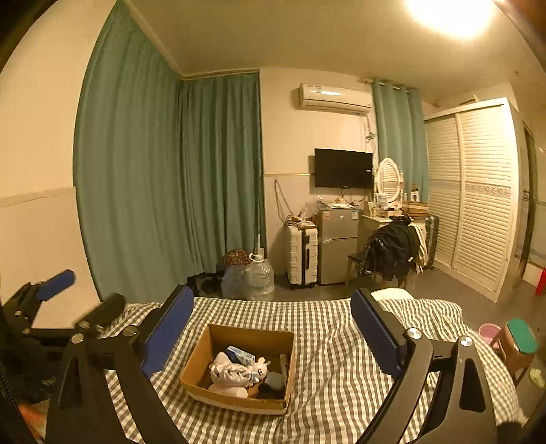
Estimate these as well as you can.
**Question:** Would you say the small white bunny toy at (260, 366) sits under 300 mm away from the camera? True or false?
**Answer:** false

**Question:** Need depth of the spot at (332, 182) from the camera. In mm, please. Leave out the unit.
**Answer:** 2236

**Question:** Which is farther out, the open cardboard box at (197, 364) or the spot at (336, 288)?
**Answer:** spot at (336, 288)

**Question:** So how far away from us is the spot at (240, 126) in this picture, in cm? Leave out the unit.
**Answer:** 215.6

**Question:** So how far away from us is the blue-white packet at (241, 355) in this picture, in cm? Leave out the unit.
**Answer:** 43.1

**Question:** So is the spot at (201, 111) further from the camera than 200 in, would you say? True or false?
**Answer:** false

